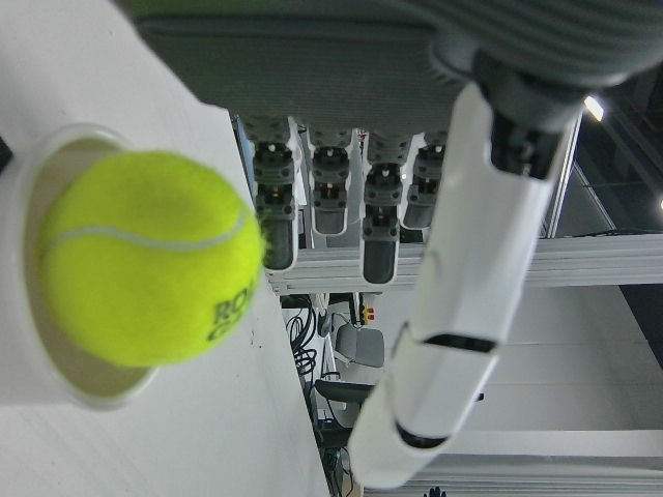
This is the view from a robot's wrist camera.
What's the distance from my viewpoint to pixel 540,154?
approximately 2.8 inches
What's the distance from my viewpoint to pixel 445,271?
approximately 3.3 inches
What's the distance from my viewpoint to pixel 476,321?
approximately 3.4 inches
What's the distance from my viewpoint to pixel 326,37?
approximately 3.0 inches
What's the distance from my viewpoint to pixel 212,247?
approximately 5.3 inches
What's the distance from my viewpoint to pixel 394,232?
approximately 8.7 inches
